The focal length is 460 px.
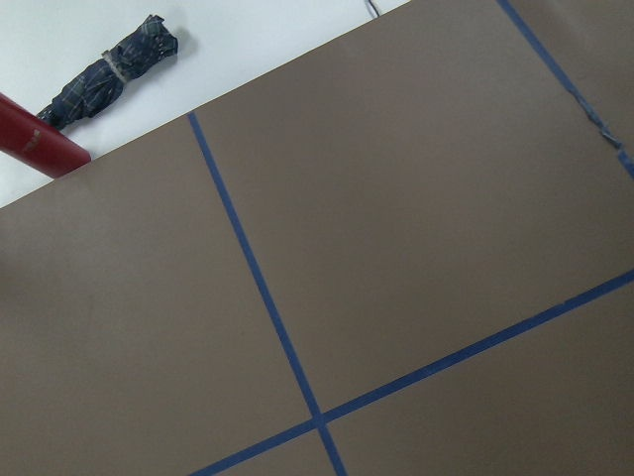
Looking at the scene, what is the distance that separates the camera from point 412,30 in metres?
0.554

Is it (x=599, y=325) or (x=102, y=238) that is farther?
(x=102, y=238)

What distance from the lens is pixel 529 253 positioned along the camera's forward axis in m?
0.464

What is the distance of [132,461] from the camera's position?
48.0 cm

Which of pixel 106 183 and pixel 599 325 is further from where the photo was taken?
pixel 106 183

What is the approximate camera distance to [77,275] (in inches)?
21.54

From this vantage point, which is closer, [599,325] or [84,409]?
[599,325]

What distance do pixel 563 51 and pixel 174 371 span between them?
55.6cm

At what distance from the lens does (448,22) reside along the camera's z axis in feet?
1.801

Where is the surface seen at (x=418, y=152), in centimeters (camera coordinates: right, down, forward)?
(11.2, -9.8, 51.3)

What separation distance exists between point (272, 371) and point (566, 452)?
11.15 inches

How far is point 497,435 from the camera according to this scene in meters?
0.426

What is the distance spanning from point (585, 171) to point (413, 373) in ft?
0.899

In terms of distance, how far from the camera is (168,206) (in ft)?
1.803

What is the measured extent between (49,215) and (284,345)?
0.345 metres

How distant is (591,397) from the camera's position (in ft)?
1.378

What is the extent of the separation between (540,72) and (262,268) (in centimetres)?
37.8

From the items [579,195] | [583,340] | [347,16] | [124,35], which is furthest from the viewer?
[124,35]

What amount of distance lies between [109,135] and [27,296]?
0.279 meters

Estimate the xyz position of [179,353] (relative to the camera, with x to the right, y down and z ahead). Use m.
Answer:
(-0.150, 0.122, 0.500)

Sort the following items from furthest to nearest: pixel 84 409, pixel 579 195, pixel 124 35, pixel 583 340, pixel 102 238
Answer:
pixel 124 35, pixel 102 238, pixel 84 409, pixel 579 195, pixel 583 340

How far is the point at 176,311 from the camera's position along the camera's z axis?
1.685 feet

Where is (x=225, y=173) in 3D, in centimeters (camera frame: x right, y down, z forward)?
(-11.0, -8.1, 54.8)
